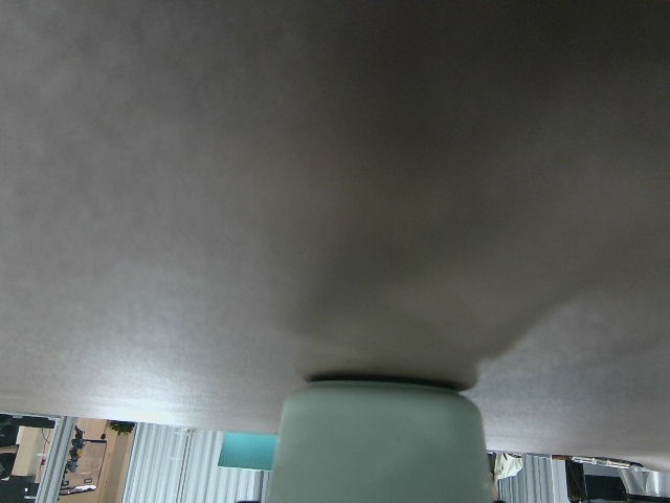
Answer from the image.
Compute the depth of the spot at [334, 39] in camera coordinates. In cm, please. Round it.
About 3 cm
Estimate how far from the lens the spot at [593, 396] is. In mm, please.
About 129 mm
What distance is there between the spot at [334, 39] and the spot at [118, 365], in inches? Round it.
About 5 in
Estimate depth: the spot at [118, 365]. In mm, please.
About 143 mm
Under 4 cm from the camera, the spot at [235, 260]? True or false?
False
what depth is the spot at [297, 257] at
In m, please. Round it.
About 0.05 m
